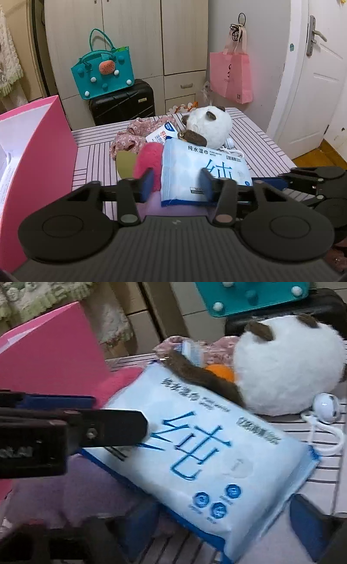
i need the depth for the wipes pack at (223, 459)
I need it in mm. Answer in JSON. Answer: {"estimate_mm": 152}
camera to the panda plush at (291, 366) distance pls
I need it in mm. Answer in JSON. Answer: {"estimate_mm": 190}
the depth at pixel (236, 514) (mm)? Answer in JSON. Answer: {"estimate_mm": 142}
